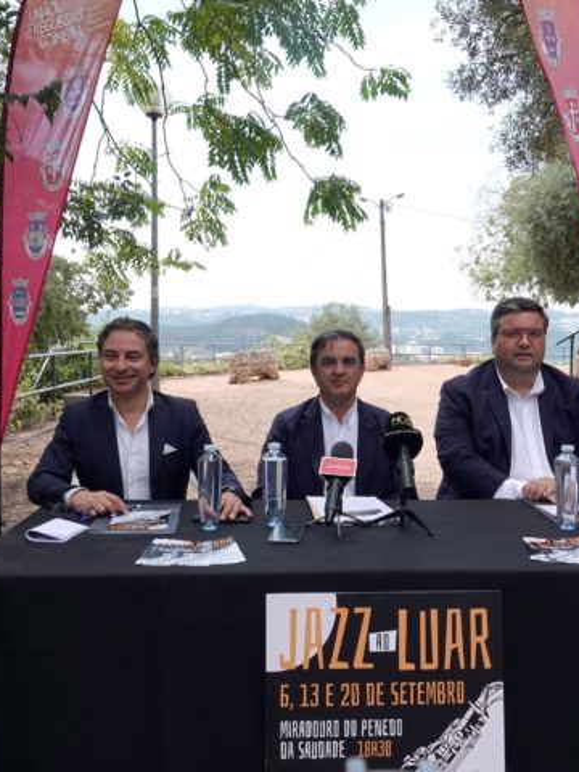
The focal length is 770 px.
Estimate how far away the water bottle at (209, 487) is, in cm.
201.8
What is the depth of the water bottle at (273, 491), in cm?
205.2
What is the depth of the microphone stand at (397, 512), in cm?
204.8
